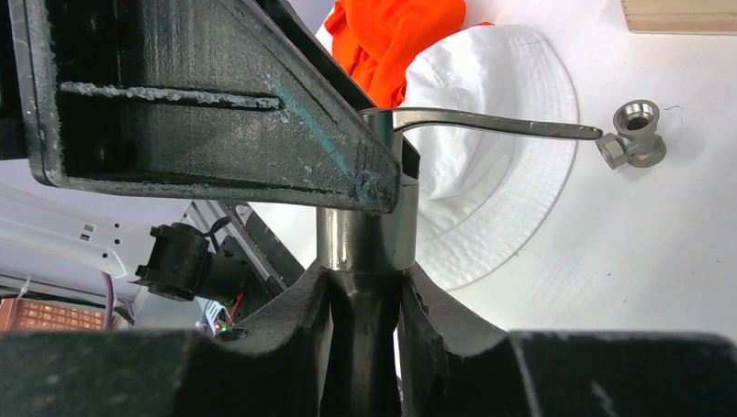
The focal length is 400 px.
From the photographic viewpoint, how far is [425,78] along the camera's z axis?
37.6 cm

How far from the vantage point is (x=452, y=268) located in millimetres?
350

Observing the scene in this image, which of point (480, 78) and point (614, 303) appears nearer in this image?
point (614, 303)

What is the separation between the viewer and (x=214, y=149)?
0.316 ft

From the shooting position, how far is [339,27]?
0.61m

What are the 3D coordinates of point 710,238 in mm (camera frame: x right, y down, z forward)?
(221, 20, 252)

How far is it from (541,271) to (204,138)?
28.8 centimetres

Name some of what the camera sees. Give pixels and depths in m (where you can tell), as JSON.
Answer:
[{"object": "small metal tee fitting", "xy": [636, 135], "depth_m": 0.260}, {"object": "long flat lever handle", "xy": [496, 126]}]

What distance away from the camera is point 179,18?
0.09 metres

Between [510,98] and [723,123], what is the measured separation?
0.15 meters

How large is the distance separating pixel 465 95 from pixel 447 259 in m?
0.15

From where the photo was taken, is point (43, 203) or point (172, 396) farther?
point (43, 203)

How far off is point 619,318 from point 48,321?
90.0cm

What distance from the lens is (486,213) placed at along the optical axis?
13.99 inches

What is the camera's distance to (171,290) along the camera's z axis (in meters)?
0.48

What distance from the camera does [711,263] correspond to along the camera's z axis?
0.812 feet

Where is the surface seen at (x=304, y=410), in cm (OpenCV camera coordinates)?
(-1.2, 3.8, 7.3)

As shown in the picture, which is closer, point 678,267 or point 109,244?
point 678,267
